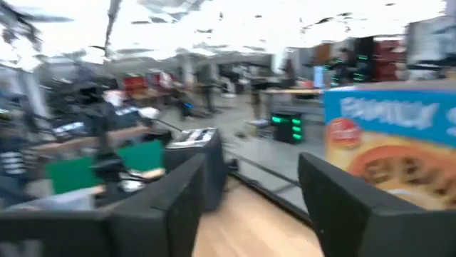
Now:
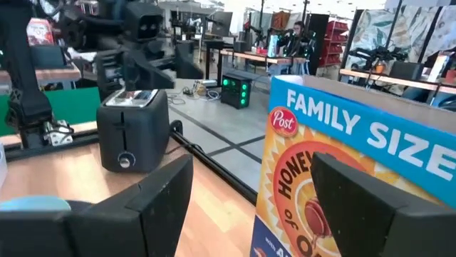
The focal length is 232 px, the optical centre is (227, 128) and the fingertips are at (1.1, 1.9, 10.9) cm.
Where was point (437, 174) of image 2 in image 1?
out of view
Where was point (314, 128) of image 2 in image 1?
[382, 131]
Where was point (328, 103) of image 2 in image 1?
[395, 99]
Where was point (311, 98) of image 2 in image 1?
[371, 101]
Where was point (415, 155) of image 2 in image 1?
out of view
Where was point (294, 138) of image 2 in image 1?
[358, 148]
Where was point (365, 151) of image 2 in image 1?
[450, 144]
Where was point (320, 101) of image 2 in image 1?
[385, 100]
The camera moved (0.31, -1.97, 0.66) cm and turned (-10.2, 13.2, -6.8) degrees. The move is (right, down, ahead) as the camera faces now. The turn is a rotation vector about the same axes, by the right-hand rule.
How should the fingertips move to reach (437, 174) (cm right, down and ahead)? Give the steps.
Match in image 1: out of view, so can't triangulate
Depth ≈ 13.1 cm
Right of the camera = (x - centre x) · depth / focal length = (437 - 227) · 13.1 / 232 = 11.9 cm
Down from the camera = (y - centre y) · depth / focal length = (174 - 128) · 13.1 / 232 = 2.6 cm
From the fingertips = (right, down, depth) - fingertips = (11.9, 2.6, 13.1) - (1.1, 1.9, 10.9) = (10.8, 0.7, 2.2) cm
Between the fingers? no
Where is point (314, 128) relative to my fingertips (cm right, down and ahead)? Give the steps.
Match in image 1: (382, 131)
Lens distortion: small
With the camera's turn undone = (382, 131) rotated by (10.2, -13.2, 6.8) degrees = (316, 105)
Disparity in y = 105 - 128 = -23 px
Pixels from centre = 105 - 128 = -23 px
Depth = (focal length · move down - pixels from centre · move ahead) / disparity = (232 · (-1.97) - (-23) · 0.66) / (-23) = (-457.04 - (-15.18)) / (-23) = -441.86 / (-23) = 19.2 cm
Right of the camera = (x - centre x) · depth / focal length = (314 - 227) · 19.2 / 232 = 7.2 cm
Down from the camera = (y - centre y) · depth / focal length = (128 - 128) · 19.2 / 232 = 0.0 cm
From the fingertips = (right, down, depth) - fingertips = (7.2, 0.0, 19.2) - (1.1, 1.9, 10.9) = (6.1, -1.9, 8.3) cm
Between the fingers? no
